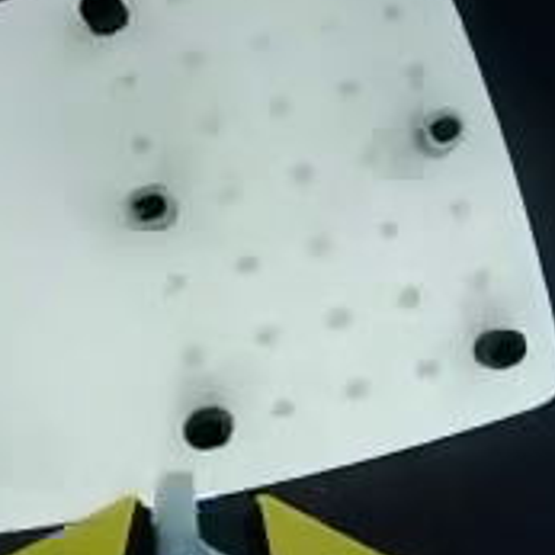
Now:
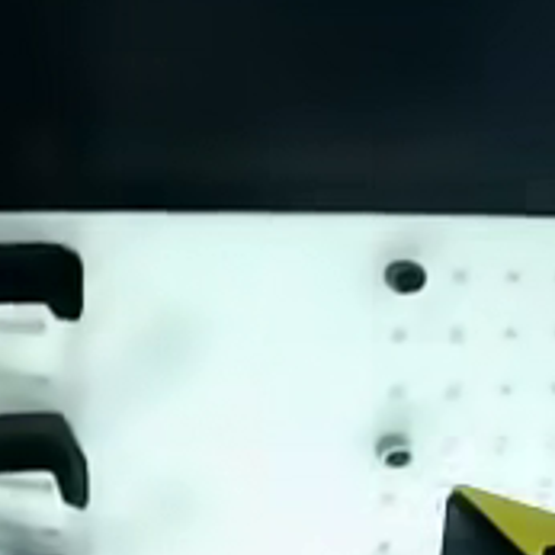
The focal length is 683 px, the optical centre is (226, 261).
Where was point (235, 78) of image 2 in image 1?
out of view
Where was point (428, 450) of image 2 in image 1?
[202, 201]
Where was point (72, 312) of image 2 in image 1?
out of view
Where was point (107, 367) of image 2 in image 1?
out of view
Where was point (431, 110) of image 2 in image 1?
out of view
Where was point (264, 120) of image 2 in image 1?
out of view
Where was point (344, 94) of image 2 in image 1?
out of view
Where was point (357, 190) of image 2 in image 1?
out of view
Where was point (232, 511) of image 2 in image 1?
out of view
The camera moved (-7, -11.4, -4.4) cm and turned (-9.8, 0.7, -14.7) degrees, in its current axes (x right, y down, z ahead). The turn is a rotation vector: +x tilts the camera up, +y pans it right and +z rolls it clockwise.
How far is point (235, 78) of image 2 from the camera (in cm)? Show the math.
Match in image 1: out of view, so can't triangulate
Depth by eye: about 22.3 cm
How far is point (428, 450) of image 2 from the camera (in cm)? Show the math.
Match in image 1: (202, 201)
Lens distortion: too large to triangulate
Depth by eye: about 22.3 cm
